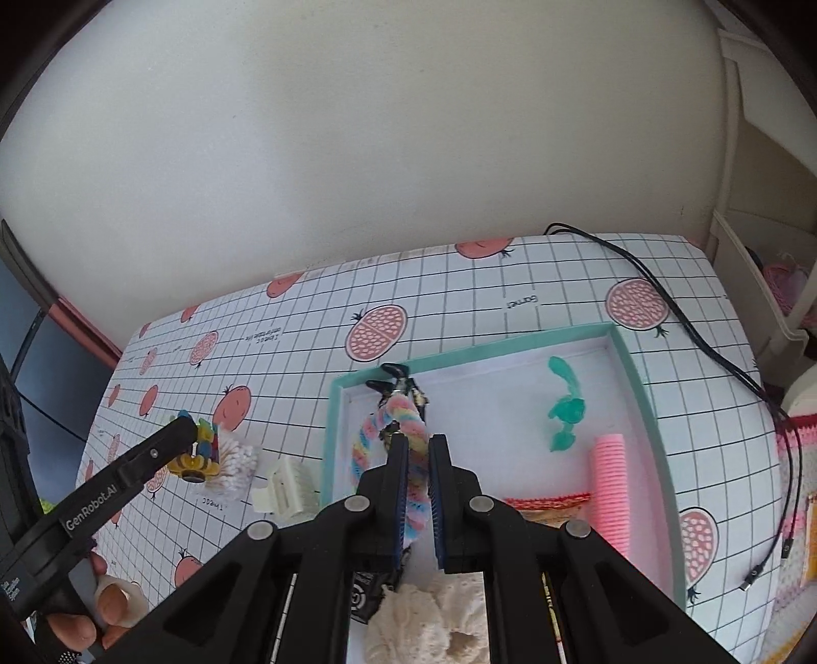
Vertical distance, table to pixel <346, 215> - 3.2 centimeters
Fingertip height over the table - 10.1 centimeters
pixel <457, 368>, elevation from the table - 1.5 centimeters
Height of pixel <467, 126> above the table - 11.8 centimeters
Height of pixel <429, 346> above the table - 0.0 centimeters
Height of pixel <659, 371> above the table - 0.0 centimeters
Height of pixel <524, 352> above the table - 1.6 centimeters
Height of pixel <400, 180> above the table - 6.3 centimeters
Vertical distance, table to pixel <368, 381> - 2.9 centimeters
